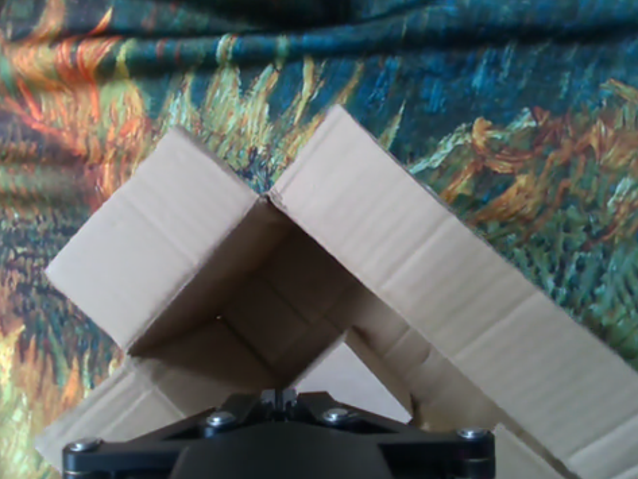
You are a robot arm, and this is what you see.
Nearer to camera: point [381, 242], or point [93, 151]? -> Point [381, 242]
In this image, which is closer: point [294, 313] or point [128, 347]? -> Point [128, 347]
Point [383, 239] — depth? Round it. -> 27 cm
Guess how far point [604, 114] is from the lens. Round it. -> 41 cm
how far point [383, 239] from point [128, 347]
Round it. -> 14 cm
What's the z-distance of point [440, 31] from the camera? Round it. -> 39 cm
